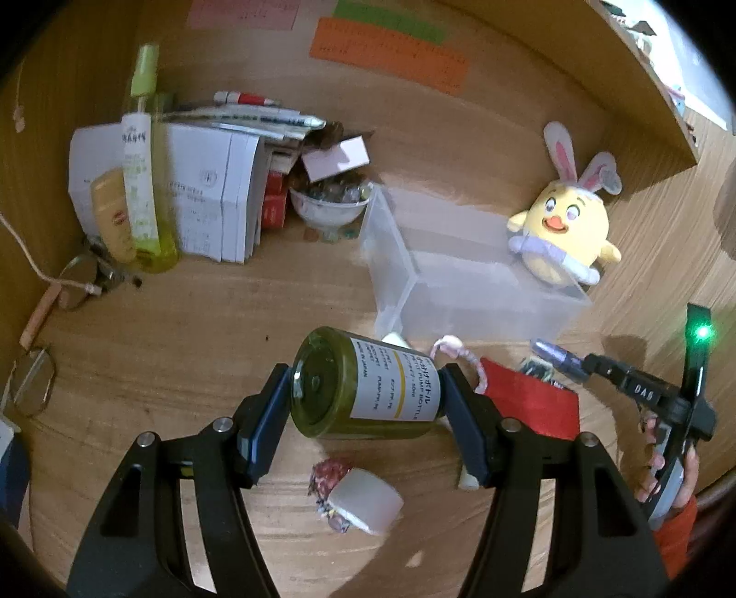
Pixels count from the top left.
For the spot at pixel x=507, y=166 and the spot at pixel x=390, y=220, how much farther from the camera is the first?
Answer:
148 mm.
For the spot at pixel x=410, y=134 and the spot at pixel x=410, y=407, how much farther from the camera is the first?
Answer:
254 mm.
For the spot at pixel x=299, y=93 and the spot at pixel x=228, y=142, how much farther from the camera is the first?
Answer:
100 mm.
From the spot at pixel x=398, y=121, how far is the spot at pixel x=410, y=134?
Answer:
That's roughly 26 mm.
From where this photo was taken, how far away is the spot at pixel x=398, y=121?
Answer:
331 mm.
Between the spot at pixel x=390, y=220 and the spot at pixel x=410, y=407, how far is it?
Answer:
About 188 mm, straight-line.
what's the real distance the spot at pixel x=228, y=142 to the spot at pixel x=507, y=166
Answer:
roughly 415 mm
